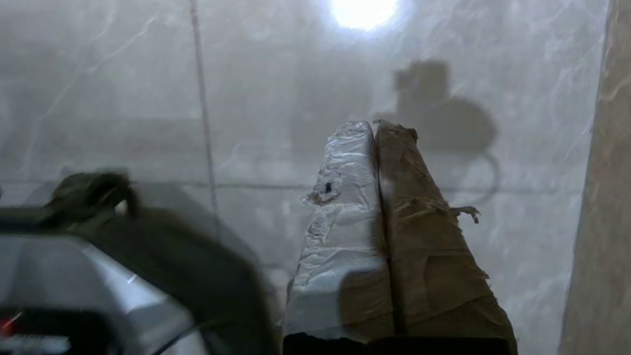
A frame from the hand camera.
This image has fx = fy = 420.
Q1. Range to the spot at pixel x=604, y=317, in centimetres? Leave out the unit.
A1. 55.5

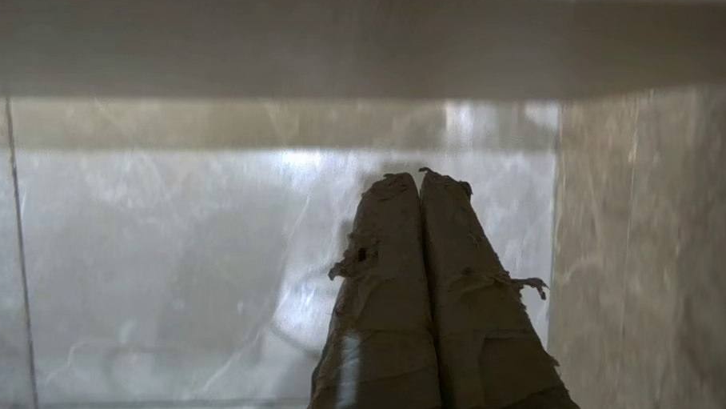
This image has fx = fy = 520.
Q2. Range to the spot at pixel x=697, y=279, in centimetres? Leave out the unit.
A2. 34.0

